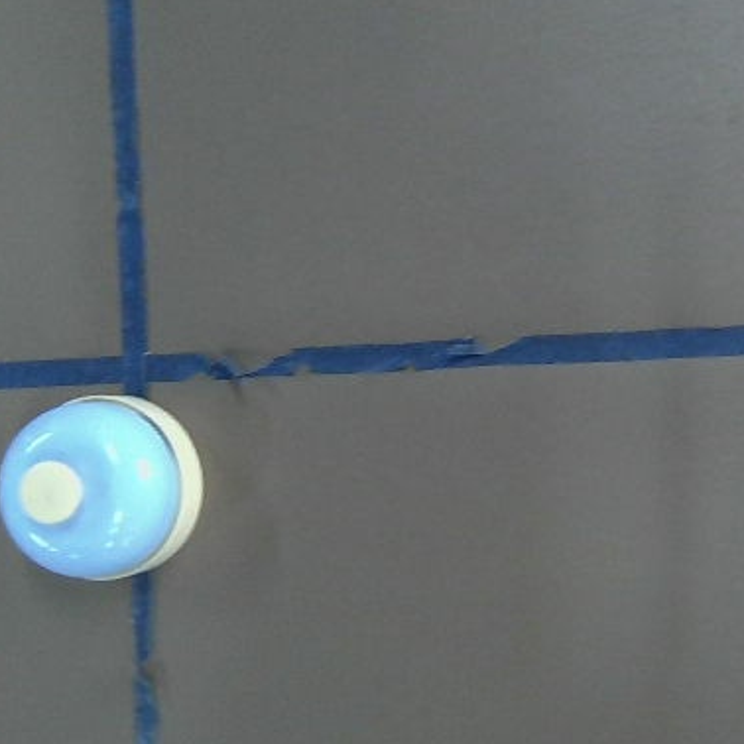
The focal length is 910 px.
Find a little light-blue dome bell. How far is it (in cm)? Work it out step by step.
Location: (99, 487)
Endpoints: (100, 396), (100, 579)
Apparent size = 579 - 396 = 183 px
Physical size: about 6.1 cm
Depth = focal length * physical size / apparent size = 910 * 6.1 / 183 = 30.3 cm
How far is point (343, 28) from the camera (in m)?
0.32
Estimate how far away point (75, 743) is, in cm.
32.9
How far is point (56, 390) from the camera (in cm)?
33.3
